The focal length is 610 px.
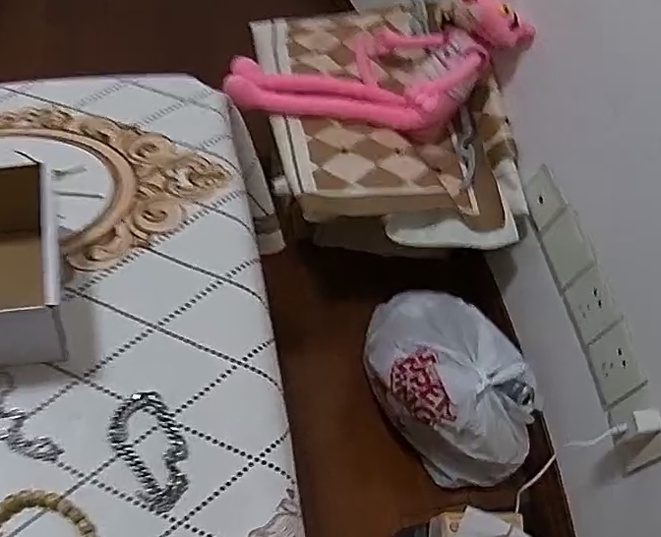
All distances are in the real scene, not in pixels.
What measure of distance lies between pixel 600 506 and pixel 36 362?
2.448ft

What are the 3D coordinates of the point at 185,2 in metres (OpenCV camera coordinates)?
(-0.335, -0.703, 1.444)

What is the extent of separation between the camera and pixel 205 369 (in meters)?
0.40

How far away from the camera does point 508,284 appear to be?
3.225 feet

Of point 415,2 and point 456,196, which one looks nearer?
point 456,196

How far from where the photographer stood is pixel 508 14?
843 millimetres

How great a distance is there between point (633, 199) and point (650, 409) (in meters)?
0.25

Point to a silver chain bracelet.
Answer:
(150, 450)

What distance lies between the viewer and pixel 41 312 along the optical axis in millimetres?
316

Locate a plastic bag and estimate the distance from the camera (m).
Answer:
(455, 387), 0.754 m

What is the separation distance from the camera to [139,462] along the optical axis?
1.131ft

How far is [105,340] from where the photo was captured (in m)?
0.39

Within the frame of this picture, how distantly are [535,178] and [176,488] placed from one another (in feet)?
2.43

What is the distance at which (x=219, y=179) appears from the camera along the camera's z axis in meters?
0.49

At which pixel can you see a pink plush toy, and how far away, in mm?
(430, 110), 820 mm

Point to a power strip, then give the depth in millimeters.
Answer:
(588, 298), 795 millimeters

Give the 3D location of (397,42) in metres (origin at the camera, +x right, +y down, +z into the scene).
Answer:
(0.130, -0.388, 0.997)

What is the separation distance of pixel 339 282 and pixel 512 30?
1.658 feet

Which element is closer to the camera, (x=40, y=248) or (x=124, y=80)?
(x=40, y=248)

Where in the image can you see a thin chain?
(18, 426)

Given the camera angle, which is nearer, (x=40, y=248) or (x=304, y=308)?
(x=40, y=248)

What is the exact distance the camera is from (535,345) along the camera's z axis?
35.97 inches
